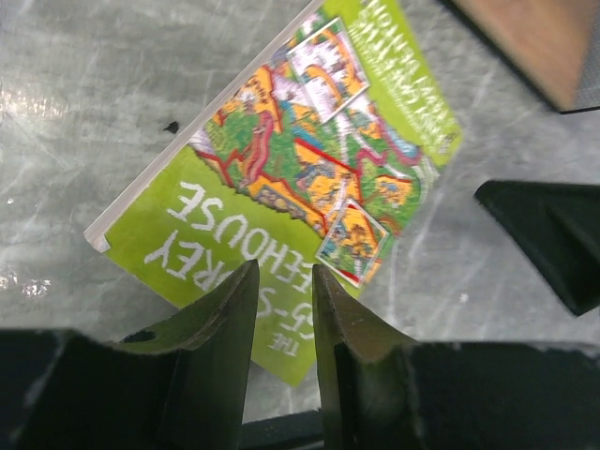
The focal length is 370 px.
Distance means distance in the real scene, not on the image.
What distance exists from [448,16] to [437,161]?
0.119 metres

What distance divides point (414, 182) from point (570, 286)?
98mm

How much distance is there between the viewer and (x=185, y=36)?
172mm

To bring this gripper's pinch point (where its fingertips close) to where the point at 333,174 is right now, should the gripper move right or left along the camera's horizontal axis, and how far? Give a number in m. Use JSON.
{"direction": "right", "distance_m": 0.024}

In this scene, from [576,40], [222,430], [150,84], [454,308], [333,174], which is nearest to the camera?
[222,430]

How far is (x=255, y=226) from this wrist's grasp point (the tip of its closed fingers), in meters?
0.033

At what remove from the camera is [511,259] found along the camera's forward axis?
34.9 centimetres

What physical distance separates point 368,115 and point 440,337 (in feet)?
0.648

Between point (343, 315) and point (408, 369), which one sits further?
point (343, 315)

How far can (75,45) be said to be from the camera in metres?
0.150

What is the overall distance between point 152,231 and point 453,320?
0.856 ft

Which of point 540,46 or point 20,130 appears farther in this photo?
point 540,46

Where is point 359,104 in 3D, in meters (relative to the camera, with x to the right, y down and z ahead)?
(0.033, -0.066, 0.198)

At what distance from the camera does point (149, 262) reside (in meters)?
0.145

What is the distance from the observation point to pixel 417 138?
0.741 ft

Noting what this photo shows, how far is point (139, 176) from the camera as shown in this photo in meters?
0.167

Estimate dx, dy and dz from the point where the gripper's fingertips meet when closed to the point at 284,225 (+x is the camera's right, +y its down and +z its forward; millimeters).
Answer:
(-1, -19, 32)

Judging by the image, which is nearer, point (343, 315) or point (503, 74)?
point (343, 315)

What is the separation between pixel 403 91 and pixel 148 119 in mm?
142

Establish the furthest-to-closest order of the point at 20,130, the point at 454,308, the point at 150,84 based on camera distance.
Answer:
the point at 454,308, the point at 150,84, the point at 20,130

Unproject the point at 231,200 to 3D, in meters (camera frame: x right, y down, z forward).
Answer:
(-0.030, -0.012, 0.163)

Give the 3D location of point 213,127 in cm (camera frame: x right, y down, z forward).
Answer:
(-3.6, -4.2, 15.4)

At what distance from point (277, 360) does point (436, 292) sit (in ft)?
0.526

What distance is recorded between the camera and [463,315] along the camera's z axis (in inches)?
12.41

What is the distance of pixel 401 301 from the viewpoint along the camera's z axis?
27.1 cm

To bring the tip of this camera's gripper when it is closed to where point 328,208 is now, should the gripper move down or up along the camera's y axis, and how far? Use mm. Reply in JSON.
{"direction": "up", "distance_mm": 28}

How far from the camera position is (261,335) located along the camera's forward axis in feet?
0.595
